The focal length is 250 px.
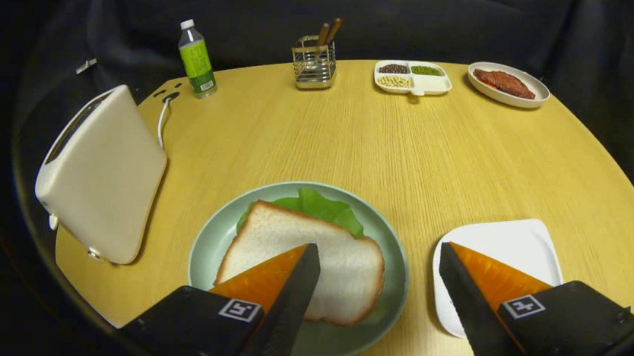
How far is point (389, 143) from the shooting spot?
0.332 m

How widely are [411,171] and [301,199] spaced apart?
13.9 cm

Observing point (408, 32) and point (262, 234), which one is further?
point (408, 32)

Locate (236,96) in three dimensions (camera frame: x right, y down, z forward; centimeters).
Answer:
(-18.4, -19.3, 50.0)

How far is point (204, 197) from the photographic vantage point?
30.6cm

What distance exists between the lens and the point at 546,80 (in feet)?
1.677

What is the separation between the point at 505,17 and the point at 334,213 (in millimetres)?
737

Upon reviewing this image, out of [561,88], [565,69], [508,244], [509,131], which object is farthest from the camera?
[561,88]

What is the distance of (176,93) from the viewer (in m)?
0.584

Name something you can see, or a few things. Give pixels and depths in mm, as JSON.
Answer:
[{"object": "round wooden table", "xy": [375, 143], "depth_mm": 337}]

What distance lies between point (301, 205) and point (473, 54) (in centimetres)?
67.1

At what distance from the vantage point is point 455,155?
29.5 cm

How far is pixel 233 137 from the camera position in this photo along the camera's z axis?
0.392m

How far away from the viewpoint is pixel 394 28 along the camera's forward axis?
0.506 meters

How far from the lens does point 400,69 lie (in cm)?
46.4

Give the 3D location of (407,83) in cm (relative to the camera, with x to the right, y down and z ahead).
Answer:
(16.5, -20.7, 42.0)

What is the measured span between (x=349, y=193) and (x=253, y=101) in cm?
34.0

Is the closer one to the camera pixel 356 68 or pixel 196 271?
pixel 196 271
